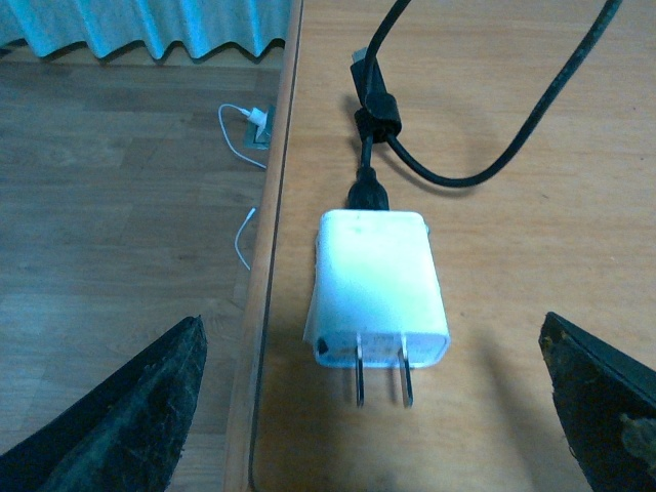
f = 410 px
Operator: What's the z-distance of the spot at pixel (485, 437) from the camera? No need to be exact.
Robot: 12 cm
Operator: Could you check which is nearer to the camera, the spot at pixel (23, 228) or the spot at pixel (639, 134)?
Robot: The spot at pixel (639, 134)
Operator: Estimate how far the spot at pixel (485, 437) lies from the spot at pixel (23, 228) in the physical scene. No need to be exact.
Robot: 96 cm
